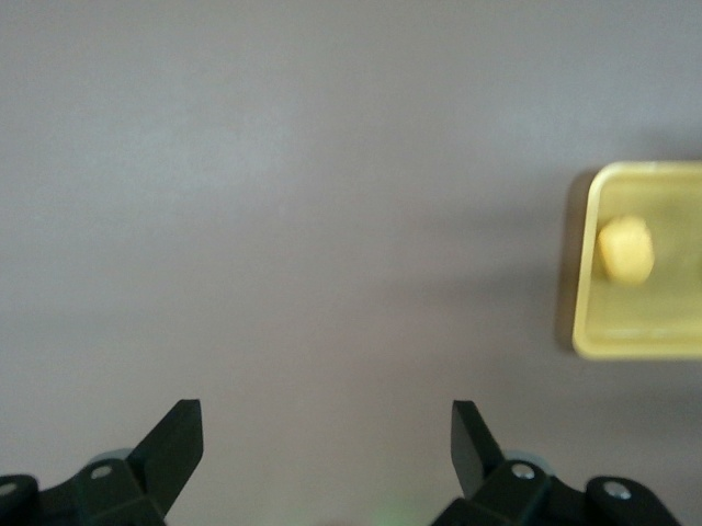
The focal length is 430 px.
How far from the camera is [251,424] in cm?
62.4

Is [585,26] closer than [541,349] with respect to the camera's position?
Yes

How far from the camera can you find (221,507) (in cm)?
65.0

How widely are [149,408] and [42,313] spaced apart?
200mm

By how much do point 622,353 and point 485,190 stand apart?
298 mm

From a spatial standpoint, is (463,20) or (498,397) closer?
(463,20)

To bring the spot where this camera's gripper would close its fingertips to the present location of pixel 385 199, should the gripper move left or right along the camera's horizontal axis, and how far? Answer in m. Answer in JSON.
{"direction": "right", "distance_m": 0.051}

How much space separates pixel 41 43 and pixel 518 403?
79.6 centimetres

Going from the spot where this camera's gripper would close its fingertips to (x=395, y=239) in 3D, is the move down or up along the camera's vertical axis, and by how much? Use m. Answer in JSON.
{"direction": "up", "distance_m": 0.100}

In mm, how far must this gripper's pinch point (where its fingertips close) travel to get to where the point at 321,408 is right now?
478

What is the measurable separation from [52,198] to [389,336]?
1.615 ft

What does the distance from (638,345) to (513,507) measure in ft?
2.041

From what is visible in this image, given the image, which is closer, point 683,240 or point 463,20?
point 463,20

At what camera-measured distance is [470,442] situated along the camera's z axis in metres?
0.124

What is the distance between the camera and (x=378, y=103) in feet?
1.772

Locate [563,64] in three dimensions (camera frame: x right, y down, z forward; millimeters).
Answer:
(263, -257, 531)

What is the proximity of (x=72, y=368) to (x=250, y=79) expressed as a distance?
47.8cm

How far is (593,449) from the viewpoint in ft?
2.069

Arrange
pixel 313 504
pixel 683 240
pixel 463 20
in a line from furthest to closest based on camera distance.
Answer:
pixel 313 504
pixel 683 240
pixel 463 20

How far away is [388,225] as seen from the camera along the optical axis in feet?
1.865

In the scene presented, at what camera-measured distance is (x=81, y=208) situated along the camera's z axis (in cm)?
56.4

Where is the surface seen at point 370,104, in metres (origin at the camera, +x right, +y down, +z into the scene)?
(0.020, -0.208, 0.540)

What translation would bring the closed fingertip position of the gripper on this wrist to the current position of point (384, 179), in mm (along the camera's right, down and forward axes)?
(50, -178, 393)

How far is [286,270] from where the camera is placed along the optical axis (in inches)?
22.82

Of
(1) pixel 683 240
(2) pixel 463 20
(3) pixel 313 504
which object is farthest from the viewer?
(3) pixel 313 504

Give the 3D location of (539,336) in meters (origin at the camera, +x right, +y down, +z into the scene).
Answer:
(0.261, 0.098, 0.599)

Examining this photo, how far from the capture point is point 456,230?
57.0cm
